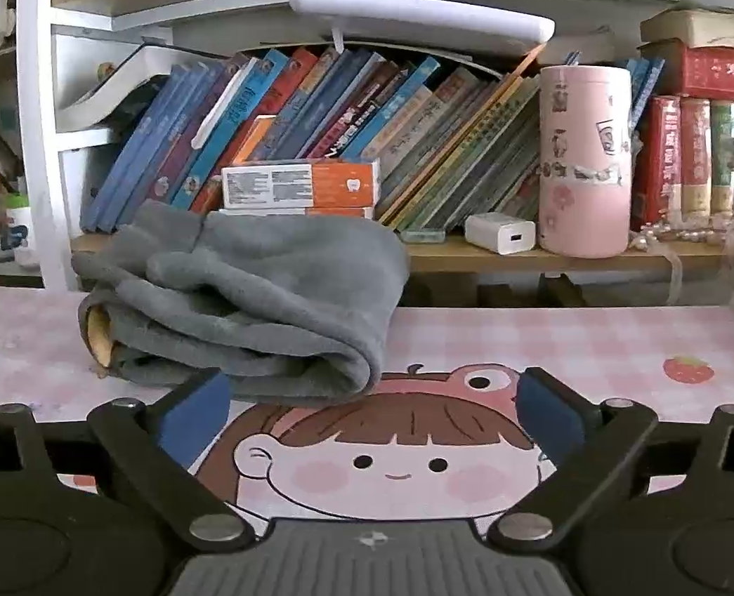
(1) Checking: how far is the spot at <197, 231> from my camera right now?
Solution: 36.6 cm
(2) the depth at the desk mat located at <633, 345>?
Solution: 34.3 cm
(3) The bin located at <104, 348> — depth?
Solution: not in view
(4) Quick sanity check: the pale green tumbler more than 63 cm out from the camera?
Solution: not in the image
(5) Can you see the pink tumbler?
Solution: yep
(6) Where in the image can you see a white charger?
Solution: <500, 232>
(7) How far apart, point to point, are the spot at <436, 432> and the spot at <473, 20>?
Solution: 28.8 cm
